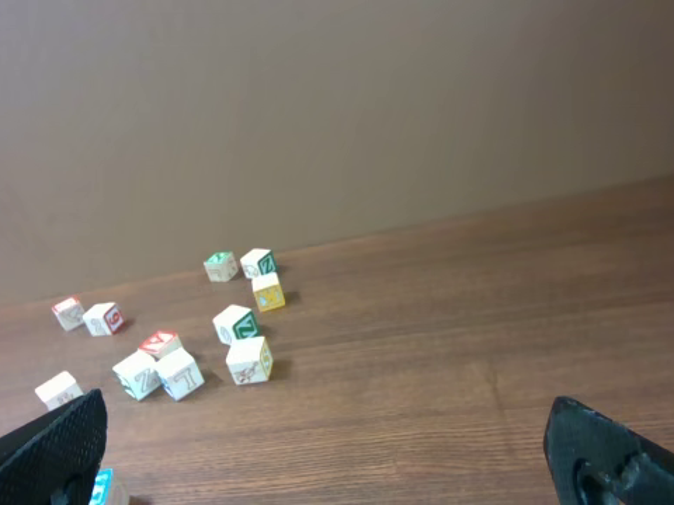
The distance from the camera to the spot at pixel [664, 184] comes out to 0.559 m.
From the spot at pixel [361, 89] to the spot at pixel [664, 184] it is 0.386 m.
The z-distance from the camera to the spot at pixel [431, 352] is 0.380 m.
The depth of the spot at pixel [94, 239] is 0.645 m.
Measured from the camera, the spot at pixel [143, 268] is 0.664 m away.
The estimated distance from the spot at pixel [431, 352] to the spot at pixel [143, 268] is 0.465 m.
Ranking the spot at pixel [361, 89] and the spot at pixel [230, 240] by depth, the farther comes out as the spot at pixel [230, 240].
